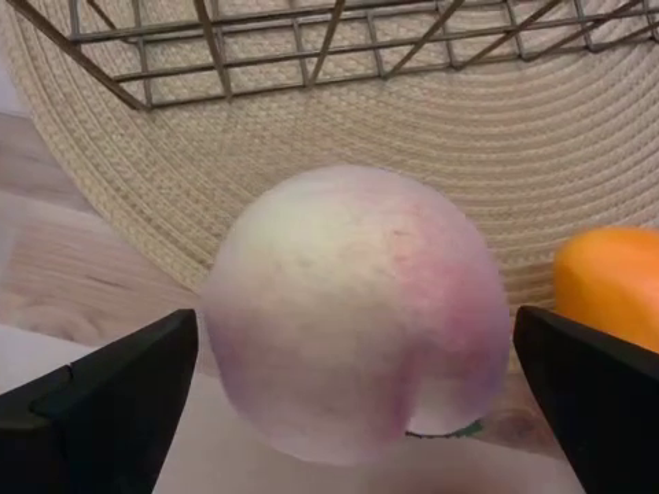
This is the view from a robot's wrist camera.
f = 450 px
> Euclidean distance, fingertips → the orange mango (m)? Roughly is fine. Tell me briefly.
0.08 m.
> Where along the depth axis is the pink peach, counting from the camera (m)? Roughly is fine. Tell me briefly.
0.10 m or so.
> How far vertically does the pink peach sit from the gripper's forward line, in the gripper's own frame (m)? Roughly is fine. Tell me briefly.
Offset is 0.01 m up.
